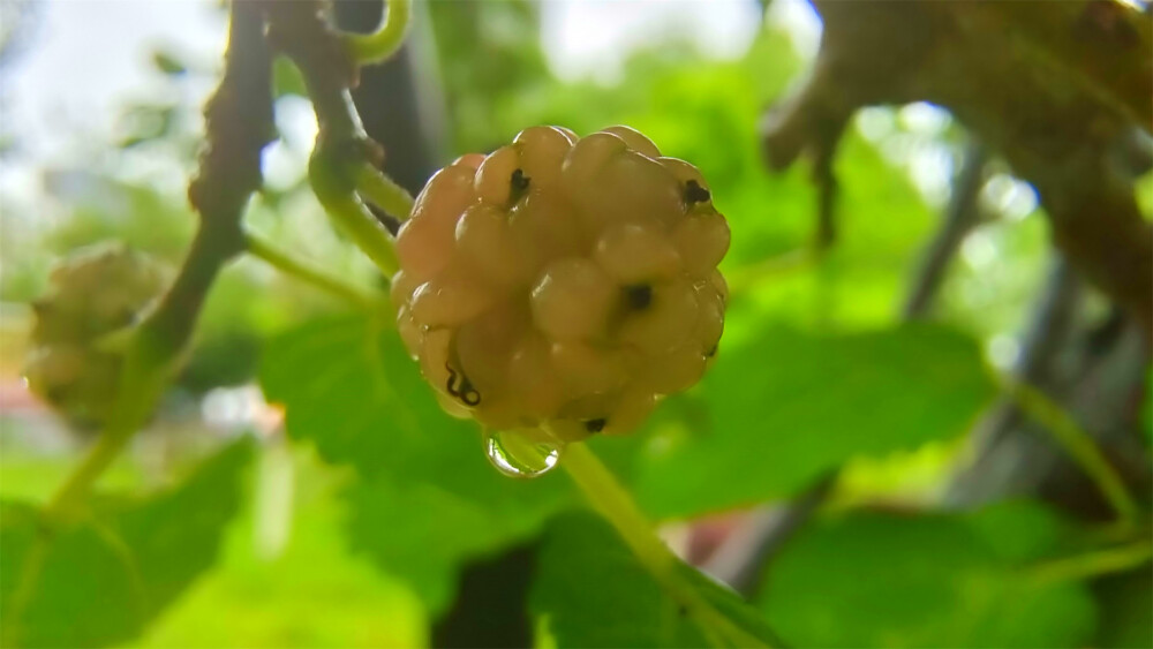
Work out how far the thin twig seen at 307,271 is from the camera's viewpoint. Give it in meters.
=> 0.074
open gripper how much for the unripe mulberry seen at 563,281, in meters?
=> 0.013
Camera distance of the green leaf seen at 813,413, in meters?
=> 0.100
Tell me the distance from the camera to the unripe mulberry seen at 563,281. Give it in meters.
=> 0.057
